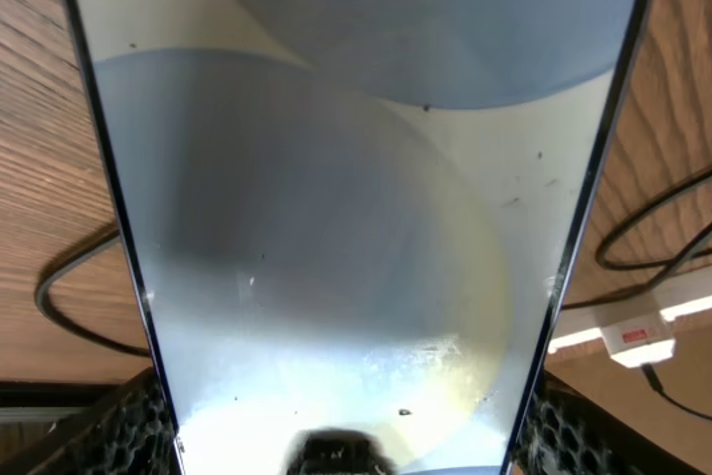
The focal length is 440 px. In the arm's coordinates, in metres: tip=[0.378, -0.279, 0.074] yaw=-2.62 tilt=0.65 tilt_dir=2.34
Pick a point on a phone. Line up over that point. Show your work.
Phone: at (355, 136)
Where the gripper would land: (347, 388)
Offset right in the image ≈ 0.006 m
Offset up in the image ≈ 0.048 m
Image right, in the arm's axes = (cos(yaw), sin(yaw)) = (cos(-2.62), sin(-2.62)) = (-0.867, -0.498)
Image up, in the arm's axes = (-sin(yaw), cos(yaw)) = (0.498, -0.867)
Move = offset right * image right + offset up * image up = 0.006 * (-0.867, -0.498) + 0.048 * (0.498, -0.867) = (0.019, -0.045) m
Goal = tip + move = (0.378, -0.279) + (0.019, -0.045) = (0.397, -0.324) m
Distance to move = sqrt(0.019^2 + (-0.045)^2) = 0.049 m
Already lined up (within 0.02 m)? 0.049 >= 0.02, so no
